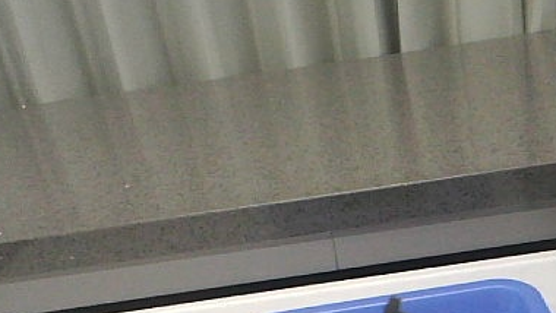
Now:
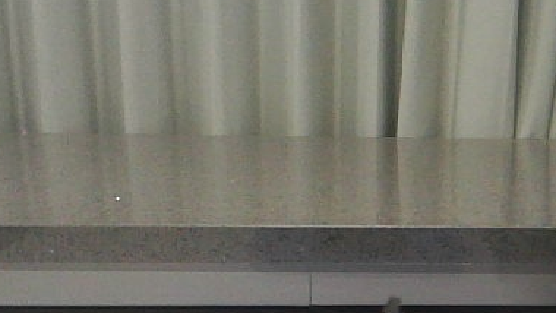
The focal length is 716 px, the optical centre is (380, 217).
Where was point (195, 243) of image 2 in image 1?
[212, 228]
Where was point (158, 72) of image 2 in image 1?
[144, 21]
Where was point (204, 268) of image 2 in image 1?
[225, 250]
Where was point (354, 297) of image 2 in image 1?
[381, 256]
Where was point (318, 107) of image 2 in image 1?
[315, 33]
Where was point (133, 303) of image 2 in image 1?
[163, 293]
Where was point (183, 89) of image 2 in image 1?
[173, 36]
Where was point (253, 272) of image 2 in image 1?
[276, 247]
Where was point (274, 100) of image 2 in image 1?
[268, 32]
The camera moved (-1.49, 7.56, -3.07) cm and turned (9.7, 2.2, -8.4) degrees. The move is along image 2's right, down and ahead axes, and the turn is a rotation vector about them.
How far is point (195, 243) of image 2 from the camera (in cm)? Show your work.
Match in image 1: (212, 228)
Lens distortion: small
Corrected for the turn = (212, 228) rotated by (-9.7, -2.2, 8.4) degrees = (171, 323)
Disparity in y = 323 - 243 = 80 px
Pixels from centre = 323 - 217 = 106 px
Depth = (focal length · move down - pixels from centre · move ahead) / disparity = (716 · 7.56 - 106 · (-3.07)) / 80 = (5412.96 - (-325.42)) / 80 = 5738.38 / 80 = 71.7 cm
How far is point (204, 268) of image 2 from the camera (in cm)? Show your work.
Match in image 1: (225, 250)
Lens distortion: small
Corrected for the turn = (225, 250) rotated by (-9.7, -2.2, 8.4) degrees = (180, 348)
Disparity in y = 348 - 268 = 80 px
Pixels from centre = 348 - 217 = 131 px
Depth = (focal length · move down - pixels from centre · move ahead) / disparity = (716 · 7.56 - 131 · (-3.07)) / 80 = (5412.96 - (-402.17)) / 80 = 5815.13 / 80 = 72.7 cm
